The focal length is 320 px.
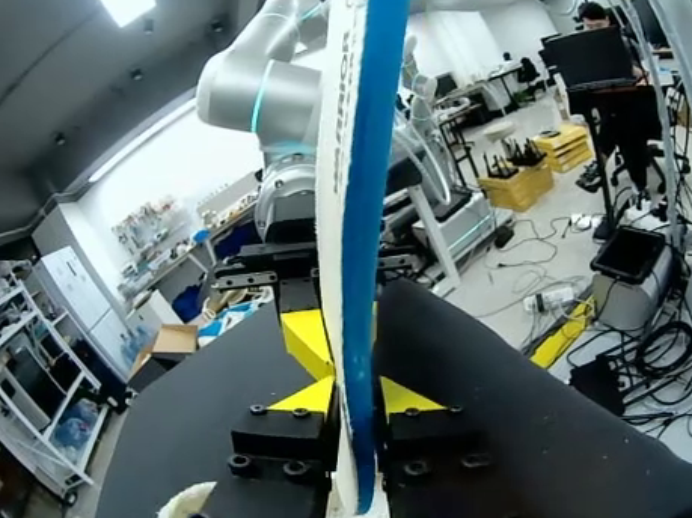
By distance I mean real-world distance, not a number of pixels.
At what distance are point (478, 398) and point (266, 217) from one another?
24.7cm

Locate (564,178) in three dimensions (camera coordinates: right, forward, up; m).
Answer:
(1.660, 1.964, 0.628)

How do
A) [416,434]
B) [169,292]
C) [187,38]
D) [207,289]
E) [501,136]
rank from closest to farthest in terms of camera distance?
[416,434] < [207,289] < [501,136] < [187,38] < [169,292]

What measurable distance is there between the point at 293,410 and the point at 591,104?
5.117 feet

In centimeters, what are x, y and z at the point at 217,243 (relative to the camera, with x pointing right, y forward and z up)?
(-177.9, 417.7, 22.4)

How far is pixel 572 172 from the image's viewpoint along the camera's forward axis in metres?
1.978

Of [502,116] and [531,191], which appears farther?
[502,116]

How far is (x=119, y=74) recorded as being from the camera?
9.404 feet

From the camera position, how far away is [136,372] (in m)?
1.134

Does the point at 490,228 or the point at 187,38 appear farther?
the point at 187,38

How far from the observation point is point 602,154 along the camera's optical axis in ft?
3.478

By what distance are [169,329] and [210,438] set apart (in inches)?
51.81

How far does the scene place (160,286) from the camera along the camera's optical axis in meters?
4.154

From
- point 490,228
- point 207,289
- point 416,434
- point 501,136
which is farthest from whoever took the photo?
point 501,136

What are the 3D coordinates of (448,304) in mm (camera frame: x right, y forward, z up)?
(122, 363, -55)

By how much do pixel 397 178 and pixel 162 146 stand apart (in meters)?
4.191

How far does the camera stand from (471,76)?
16.048 ft

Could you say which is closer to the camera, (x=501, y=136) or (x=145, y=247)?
(x=501, y=136)

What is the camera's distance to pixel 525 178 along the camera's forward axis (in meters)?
1.869

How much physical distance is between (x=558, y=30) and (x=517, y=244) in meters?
6.149

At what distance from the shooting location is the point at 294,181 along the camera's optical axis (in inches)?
11.20

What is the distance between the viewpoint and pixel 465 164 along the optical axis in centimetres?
247.3

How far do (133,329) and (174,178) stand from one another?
7.506ft
